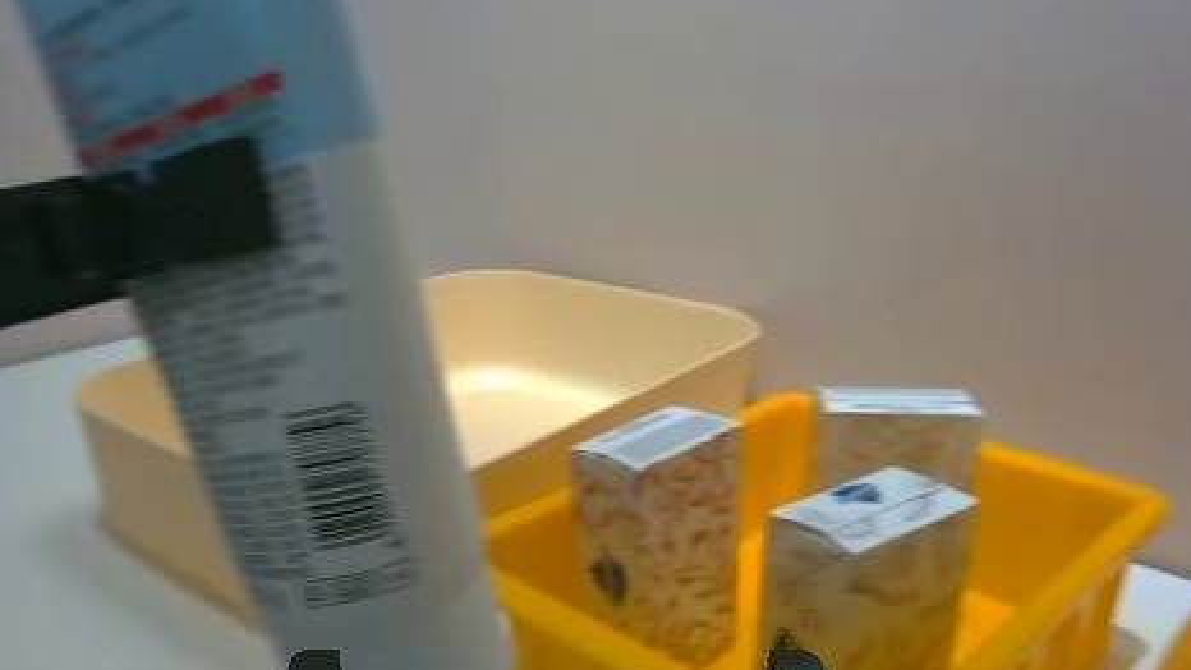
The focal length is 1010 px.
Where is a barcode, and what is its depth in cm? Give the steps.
Pixel: (328, 438)
Opposite edges: (322, 407), (355, 543)
Span in pixels = √((355 - 322)² + (543 - 407)²) = 140 px
Real span ≈ 2.7 cm
Depth = focal length · real span / span in pixels = 1010 · 2.7 / 140 = 19.5 cm
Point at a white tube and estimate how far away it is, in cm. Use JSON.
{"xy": [180, 3], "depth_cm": 16.1}
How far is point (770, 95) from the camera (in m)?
0.55
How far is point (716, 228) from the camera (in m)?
0.61
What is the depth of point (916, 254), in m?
0.53
